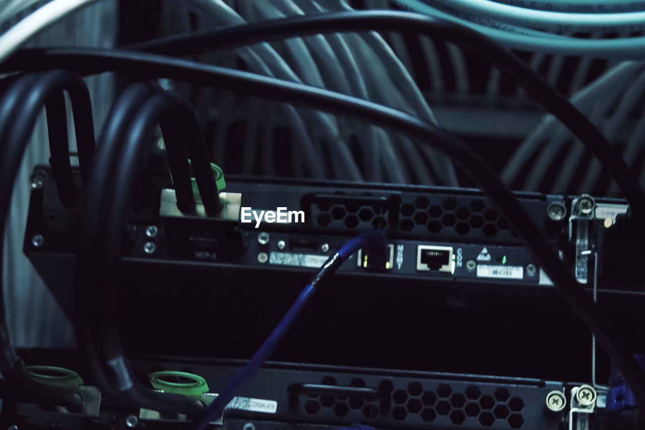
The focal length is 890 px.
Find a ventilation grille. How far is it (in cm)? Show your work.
Pixel: (426, 405)
Edge pixels: (306, 402), (520, 409)
Span in the image = sqrt((520 - 306)**2 + (409 - 402)**2) = 214 px
True span ~ 10.2 cm
Distance = focal length * true span / span in the image = 890 * 10.2 / 214 = 42.4 cm
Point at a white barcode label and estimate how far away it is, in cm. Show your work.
Pixel: (297, 259)
Edge pixels: (269, 258), (326, 260)
Span in the image = sqrt((326 - 269)**2 + (260 - 258)**2) = 57 px
True span ~ 2.8 cm
Distance = focal length * true span / span in the image = 890 * 2.8 / 57 = 43.7 cm
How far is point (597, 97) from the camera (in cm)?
56.3
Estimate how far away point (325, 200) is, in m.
0.434
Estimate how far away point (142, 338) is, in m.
0.508
